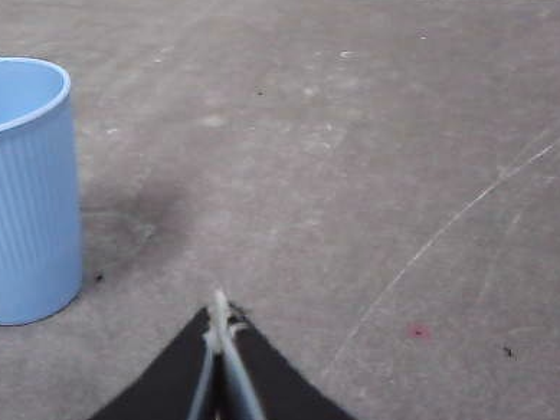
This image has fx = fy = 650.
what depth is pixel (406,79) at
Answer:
Pixel (406,79) sits about 52.2 centimeters away.
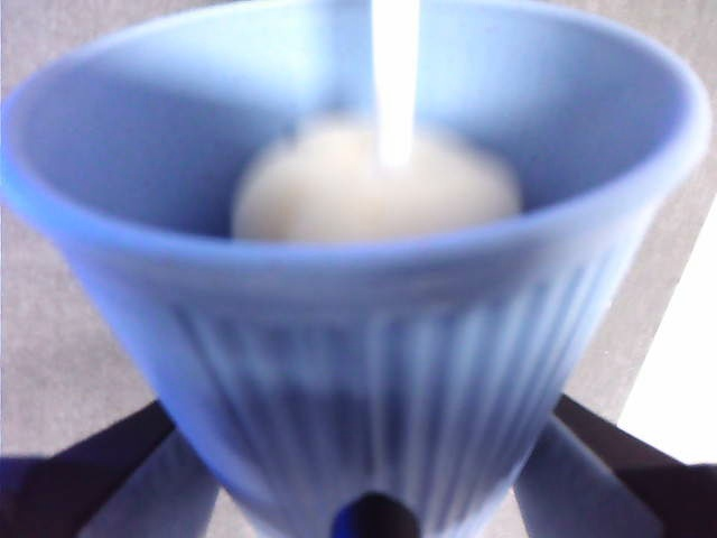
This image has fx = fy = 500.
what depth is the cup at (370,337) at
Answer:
The cup at (370,337) sits about 5.3 centimeters away.
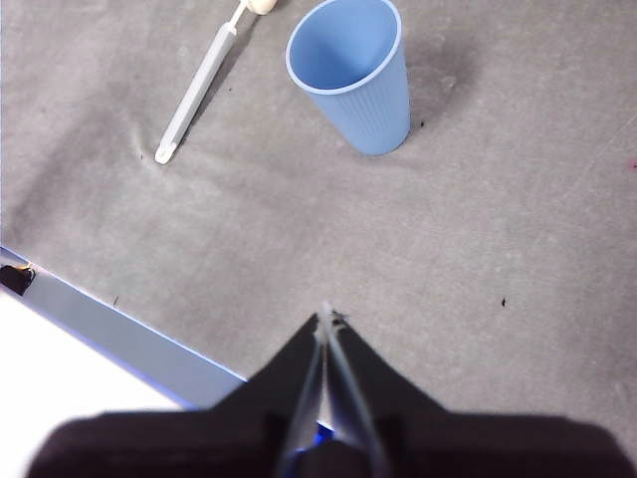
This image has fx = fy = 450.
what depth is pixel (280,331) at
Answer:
Pixel (280,331) sits about 36.9 centimeters away.
